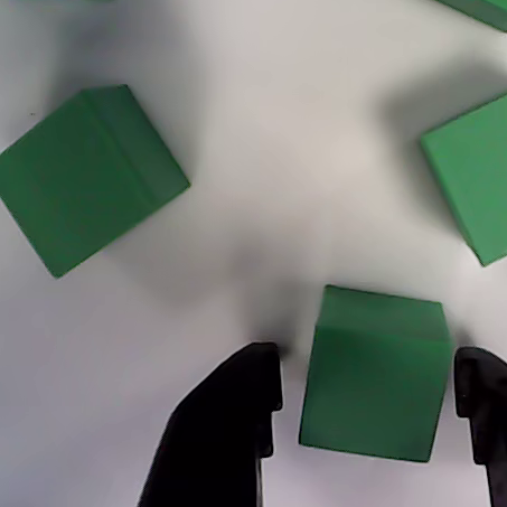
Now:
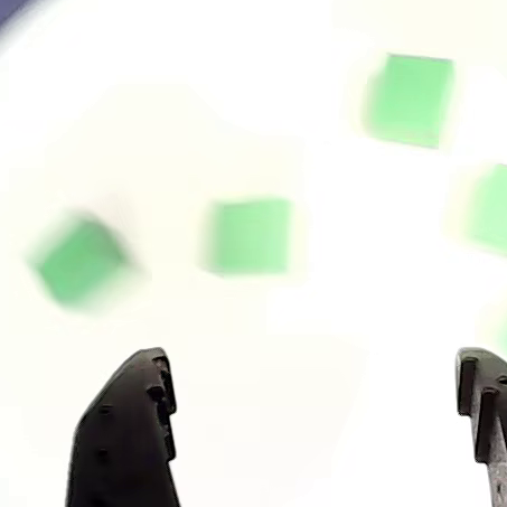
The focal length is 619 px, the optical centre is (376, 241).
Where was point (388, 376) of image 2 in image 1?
[299, 193]
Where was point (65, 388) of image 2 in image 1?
out of view
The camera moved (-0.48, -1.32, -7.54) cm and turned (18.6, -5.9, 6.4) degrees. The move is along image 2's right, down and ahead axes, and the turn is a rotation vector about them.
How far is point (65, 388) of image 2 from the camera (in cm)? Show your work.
Match in image 1: out of view, so can't triangulate
Depth ≈ 17.8 cm
